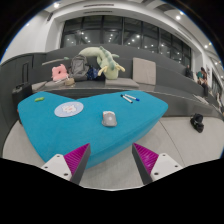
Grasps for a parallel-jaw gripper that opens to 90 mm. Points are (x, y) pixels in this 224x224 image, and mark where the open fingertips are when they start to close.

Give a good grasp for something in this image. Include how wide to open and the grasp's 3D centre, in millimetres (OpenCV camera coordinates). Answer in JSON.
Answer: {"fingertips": [[100, 120], [116, 119]], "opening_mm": 84, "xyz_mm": [-17, 41, 438]}

